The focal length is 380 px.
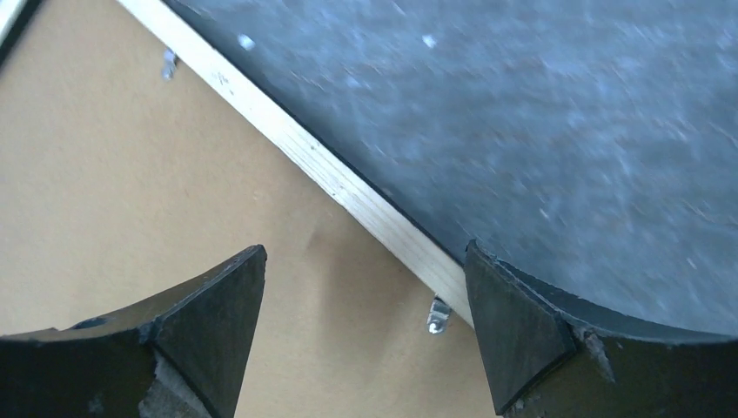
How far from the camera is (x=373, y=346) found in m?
0.180

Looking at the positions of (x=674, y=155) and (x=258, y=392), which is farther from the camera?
(x=258, y=392)

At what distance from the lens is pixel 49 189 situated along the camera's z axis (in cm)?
22.9

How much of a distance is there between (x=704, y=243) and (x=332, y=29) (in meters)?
0.190

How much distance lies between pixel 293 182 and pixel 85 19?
16.0cm

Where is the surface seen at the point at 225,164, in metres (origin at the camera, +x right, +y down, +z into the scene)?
(-0.075, -0.025, 0.200)

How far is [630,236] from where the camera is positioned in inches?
6.11

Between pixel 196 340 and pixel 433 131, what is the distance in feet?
0.431

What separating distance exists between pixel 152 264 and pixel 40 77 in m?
0.133

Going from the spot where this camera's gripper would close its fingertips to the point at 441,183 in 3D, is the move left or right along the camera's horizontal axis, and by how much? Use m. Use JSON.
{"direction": "right", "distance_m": 0.036}

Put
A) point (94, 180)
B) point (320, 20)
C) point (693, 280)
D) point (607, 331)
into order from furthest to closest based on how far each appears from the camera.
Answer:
point (94, 180) → point (320, 20) → point (693, 280) → point (607, 331)

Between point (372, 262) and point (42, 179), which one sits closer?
point (372, 262)

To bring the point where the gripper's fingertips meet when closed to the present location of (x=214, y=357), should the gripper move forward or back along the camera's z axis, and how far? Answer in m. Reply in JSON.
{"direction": "back", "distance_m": 0.051}

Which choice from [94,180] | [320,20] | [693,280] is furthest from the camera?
[94,180]

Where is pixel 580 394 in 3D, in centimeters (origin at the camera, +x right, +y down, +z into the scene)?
(3.9, 3.3, 6.8)

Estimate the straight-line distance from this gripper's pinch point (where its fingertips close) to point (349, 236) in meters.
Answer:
0.036

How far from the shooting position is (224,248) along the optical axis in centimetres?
19.9

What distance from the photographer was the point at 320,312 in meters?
0.188

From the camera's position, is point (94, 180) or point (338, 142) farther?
point (94, 180)

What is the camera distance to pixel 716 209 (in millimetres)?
149

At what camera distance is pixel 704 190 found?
15.0cm

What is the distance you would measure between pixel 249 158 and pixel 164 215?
62 millimetres

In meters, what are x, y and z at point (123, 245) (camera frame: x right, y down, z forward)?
(-0.142, 0.020, 0.218)

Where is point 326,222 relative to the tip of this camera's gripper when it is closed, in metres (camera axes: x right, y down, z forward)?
(-0.018, -0.011, 0.038)

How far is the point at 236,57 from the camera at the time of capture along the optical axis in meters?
0.203

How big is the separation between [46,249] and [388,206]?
22.0 centimetres

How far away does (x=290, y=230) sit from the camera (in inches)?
7.58
